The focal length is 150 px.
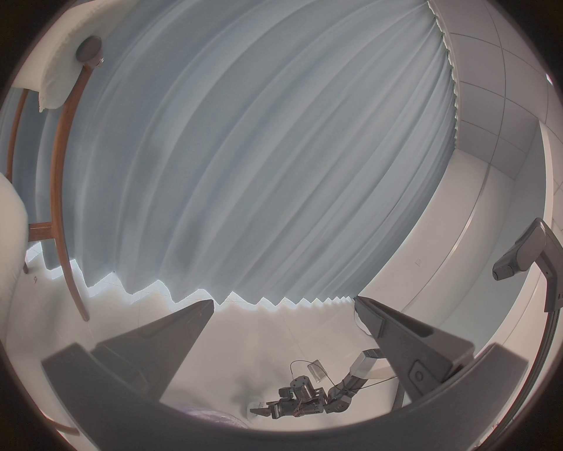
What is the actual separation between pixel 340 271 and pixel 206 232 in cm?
94.7

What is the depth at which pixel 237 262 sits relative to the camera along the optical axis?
57.2 centimetres

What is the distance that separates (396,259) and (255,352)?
1.822 m

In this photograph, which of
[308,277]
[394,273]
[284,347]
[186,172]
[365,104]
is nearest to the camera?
[186,172]

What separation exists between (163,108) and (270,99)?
266 mm

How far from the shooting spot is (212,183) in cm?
38.7

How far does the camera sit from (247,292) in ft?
2.395

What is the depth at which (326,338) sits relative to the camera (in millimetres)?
895

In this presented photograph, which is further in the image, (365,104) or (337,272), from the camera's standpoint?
(337,272)

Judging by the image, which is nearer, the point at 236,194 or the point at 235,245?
the point at 236,194

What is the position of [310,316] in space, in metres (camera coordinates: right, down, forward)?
(0.210, 0.671, 1.029)

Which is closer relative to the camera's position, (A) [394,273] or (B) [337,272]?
(B) [337,272]

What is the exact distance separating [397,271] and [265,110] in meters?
2.051

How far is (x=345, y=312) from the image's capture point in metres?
1.399

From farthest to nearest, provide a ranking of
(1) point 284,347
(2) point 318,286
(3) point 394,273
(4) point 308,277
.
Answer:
(3) point 394,273 → (2) point 318,286 → (4) point 308,277 → (1) point 284,347

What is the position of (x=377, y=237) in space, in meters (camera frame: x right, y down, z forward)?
(0.704, 0.079, 1.006)

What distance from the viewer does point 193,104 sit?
0.232 m

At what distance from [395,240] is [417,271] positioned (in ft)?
1.989

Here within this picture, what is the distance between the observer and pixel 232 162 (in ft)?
1.207

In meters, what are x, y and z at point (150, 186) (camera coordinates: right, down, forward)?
(-0.287, -0.087, 0.262)

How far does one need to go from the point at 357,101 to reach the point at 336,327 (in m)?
1.469

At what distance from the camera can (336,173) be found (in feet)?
1.777

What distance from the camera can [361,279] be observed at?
142.6 cm
